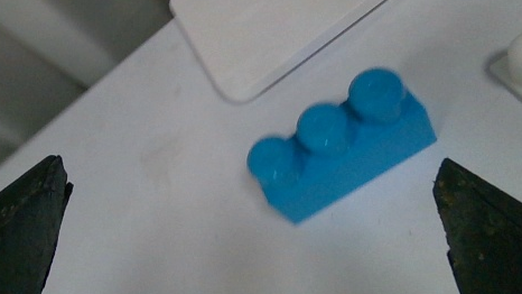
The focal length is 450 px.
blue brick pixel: column 343, row 145
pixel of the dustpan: Not in view.
